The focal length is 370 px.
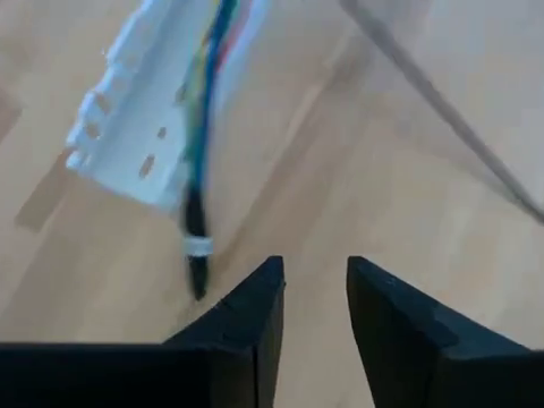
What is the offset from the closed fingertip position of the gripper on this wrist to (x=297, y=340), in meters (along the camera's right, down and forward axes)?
(0.006, 0.064, 0.117)

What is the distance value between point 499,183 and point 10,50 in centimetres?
33.9

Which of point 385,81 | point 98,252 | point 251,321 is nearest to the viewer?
point 251,321

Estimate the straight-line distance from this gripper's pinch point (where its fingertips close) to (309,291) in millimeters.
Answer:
128

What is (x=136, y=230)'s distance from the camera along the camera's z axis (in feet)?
0.72

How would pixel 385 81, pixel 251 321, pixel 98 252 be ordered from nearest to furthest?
pixel 251 321 → pixel 98 252 → pixel 385 81

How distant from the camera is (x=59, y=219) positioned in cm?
21.1

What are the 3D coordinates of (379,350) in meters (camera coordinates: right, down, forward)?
(0.023, 0.032, 0.080)

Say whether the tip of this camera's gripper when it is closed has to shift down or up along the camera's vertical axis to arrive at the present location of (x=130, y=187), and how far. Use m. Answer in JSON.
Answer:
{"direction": "up", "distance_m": 0.030}

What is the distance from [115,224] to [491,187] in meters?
0.26

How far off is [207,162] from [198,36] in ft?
0.28

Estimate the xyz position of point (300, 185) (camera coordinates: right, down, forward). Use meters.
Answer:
(0.019, -0.012, 0.241)

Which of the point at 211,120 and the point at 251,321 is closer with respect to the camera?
the point at 251,321

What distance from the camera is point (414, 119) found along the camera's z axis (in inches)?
10.38

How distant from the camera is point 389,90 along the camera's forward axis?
0.862ft

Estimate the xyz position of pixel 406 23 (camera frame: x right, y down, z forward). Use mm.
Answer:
(100, -134, 272)

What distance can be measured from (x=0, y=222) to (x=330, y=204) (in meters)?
0.20

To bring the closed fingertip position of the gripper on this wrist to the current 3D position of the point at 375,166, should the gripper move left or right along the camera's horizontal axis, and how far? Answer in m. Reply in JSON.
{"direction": "right", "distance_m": 0.062}

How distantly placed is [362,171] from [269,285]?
0.18 m

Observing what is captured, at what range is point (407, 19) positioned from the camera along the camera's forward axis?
0.894 feet

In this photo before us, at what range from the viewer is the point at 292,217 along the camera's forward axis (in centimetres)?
23.7

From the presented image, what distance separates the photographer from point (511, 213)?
0.880ft

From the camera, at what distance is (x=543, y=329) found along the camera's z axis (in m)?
0.26

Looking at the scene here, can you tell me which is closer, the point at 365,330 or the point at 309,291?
the point at 365,330

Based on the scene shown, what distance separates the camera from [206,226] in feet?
0.74

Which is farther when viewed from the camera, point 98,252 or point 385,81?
point 385,81

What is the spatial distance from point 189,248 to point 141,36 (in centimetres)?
13.8
